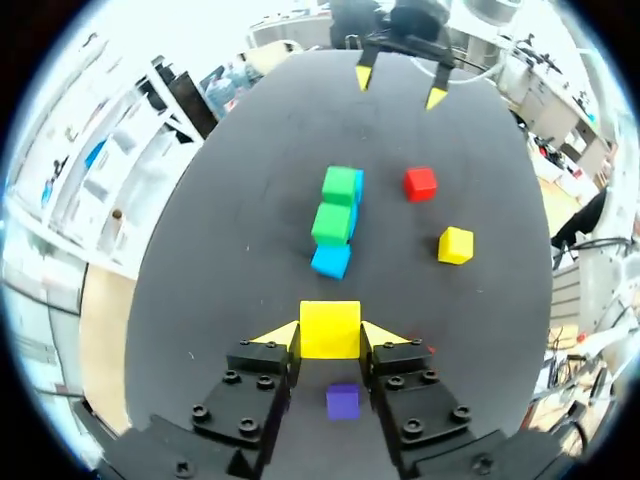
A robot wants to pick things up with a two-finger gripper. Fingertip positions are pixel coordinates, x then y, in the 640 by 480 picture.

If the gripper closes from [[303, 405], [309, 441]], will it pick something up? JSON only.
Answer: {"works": false, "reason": "misses"}

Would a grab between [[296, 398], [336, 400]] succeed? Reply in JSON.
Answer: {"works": false, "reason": "finger_hits_object"}

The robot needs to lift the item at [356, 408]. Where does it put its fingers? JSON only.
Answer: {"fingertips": [[320, 398], [369, 397]]}

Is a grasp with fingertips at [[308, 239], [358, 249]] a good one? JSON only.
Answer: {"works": true}

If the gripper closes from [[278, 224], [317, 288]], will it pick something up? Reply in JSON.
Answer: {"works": false, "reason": "misses"}

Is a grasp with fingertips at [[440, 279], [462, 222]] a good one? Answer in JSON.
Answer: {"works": true}

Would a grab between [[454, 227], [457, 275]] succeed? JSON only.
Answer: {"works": true}

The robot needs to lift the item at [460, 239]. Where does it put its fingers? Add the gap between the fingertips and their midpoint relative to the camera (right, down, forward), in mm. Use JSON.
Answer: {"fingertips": [[450, 225], [453, 275]], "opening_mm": 62, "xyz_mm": [143, 6, 216]}

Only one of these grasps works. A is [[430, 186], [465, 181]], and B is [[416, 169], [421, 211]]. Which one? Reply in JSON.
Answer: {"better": "B", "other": "finger_hits_object"}

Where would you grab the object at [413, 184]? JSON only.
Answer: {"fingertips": [[390, 191], [443, 189]]}

